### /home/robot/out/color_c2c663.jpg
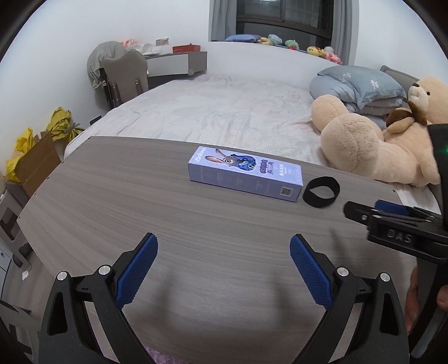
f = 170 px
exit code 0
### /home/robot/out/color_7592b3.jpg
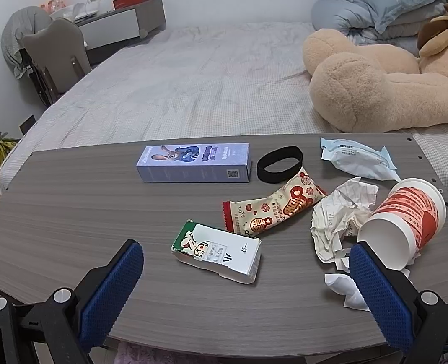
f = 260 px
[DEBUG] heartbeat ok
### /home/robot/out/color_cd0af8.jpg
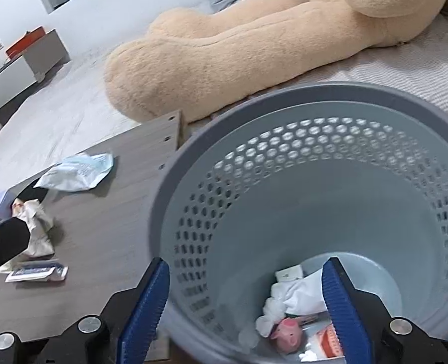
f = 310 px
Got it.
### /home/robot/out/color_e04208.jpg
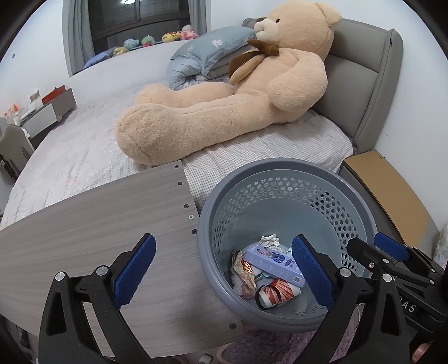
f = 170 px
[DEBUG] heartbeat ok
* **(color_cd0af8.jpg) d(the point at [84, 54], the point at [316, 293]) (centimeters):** 193.7
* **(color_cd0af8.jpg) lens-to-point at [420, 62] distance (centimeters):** 48.8
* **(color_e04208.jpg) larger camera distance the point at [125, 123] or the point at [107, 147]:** point at [107, 147]
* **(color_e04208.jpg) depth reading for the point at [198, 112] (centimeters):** 45.8
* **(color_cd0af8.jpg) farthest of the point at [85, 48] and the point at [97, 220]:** point at [85, 48]
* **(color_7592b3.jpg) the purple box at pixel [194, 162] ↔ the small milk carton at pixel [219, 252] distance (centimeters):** 13.1
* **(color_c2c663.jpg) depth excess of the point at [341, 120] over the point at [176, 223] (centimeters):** 14.9
